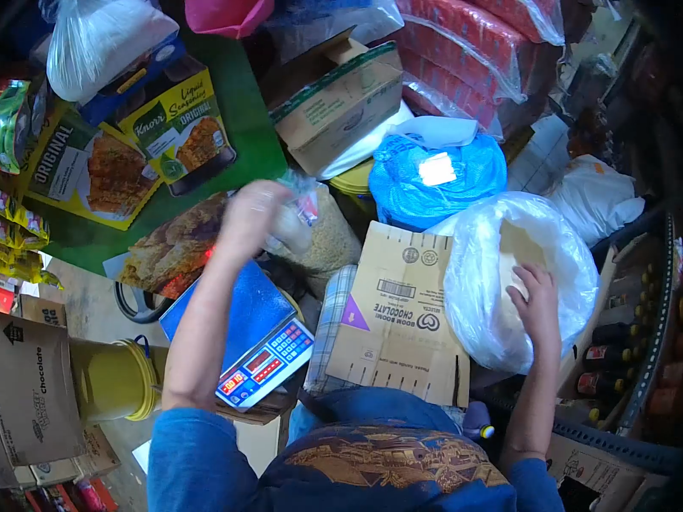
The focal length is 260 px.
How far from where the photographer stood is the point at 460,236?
0.437m

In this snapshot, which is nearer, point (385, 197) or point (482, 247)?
point (482, 247)

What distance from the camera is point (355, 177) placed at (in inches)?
29.21

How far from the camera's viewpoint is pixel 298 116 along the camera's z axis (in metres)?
0.464

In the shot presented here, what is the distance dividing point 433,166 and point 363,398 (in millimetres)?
500

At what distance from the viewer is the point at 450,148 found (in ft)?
1.853

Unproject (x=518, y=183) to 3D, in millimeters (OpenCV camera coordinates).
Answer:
(887, -367, 1061)

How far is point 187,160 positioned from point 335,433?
17.82 inches

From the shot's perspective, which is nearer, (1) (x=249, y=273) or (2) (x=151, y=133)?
(2) (x=151, y=133)

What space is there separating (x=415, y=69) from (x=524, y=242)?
1.764 feet

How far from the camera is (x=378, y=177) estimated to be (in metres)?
0.556

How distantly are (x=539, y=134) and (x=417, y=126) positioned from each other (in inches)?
52.63

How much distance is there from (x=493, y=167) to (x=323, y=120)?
0.423 m

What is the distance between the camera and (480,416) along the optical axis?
597mm

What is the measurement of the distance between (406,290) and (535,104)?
1.014m

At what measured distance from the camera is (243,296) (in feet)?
1.796

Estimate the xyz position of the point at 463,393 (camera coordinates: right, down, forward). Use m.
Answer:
(0.227, 0.248, 0.398)

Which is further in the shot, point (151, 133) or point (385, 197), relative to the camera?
point (385, 197)

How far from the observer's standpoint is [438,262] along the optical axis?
505mm

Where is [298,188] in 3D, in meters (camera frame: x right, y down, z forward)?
(-0.105, -0.169, 0.632)

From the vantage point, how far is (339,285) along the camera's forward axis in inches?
20.78
